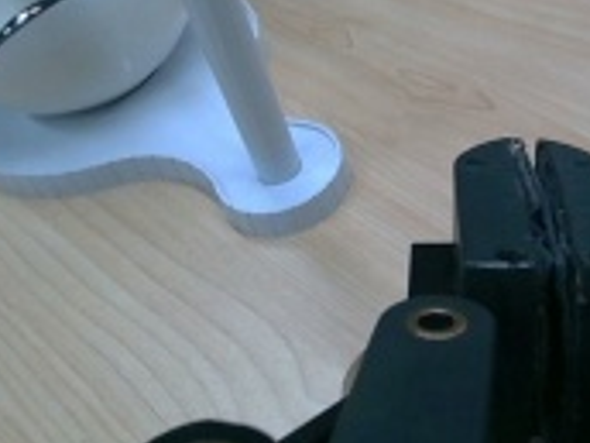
camera depth of pixel <385, 180> ... 0.335 m
closer one (pixel <317, 231>, pixel <444, 53>) ... pixel <317, 231>
pixel <481, 163> z-depth ... 0.104 m
